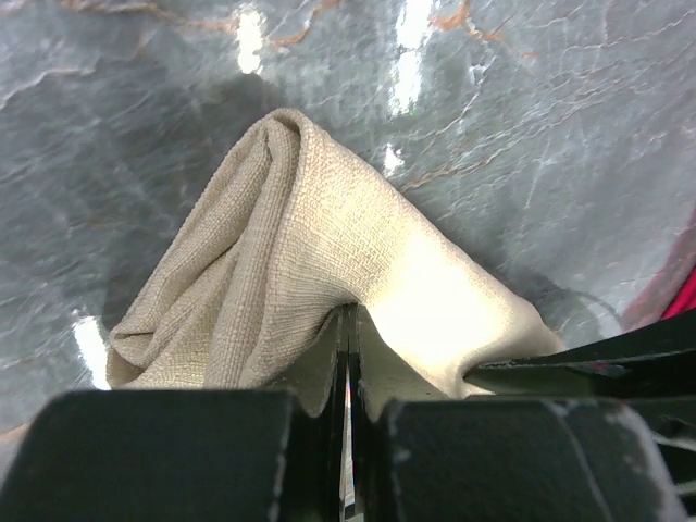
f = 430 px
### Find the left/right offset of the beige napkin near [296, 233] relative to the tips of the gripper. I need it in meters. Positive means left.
0.014

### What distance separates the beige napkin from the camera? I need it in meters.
0.113

